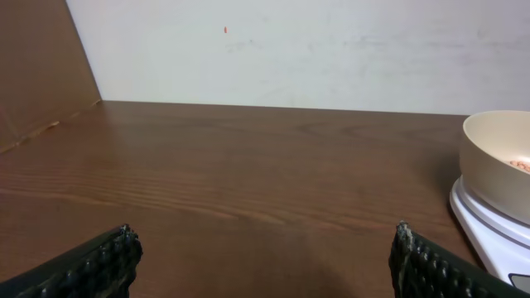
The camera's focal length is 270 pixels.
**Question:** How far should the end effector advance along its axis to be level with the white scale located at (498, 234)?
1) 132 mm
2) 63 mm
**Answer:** 1

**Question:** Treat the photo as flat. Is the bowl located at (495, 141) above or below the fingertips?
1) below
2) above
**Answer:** 2

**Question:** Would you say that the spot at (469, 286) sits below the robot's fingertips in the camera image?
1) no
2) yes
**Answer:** 2

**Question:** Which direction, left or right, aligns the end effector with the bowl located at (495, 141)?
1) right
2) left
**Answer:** 1

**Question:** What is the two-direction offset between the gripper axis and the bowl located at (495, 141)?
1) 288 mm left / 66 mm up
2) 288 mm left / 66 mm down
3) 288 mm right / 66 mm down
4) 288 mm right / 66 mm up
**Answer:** 3

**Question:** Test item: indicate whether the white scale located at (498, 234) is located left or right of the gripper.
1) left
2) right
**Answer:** 2

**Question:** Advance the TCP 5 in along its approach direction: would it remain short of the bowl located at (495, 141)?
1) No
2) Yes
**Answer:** 2

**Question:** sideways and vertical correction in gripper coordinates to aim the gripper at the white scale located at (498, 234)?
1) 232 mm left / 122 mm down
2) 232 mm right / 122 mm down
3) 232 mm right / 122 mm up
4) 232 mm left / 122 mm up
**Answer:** 2

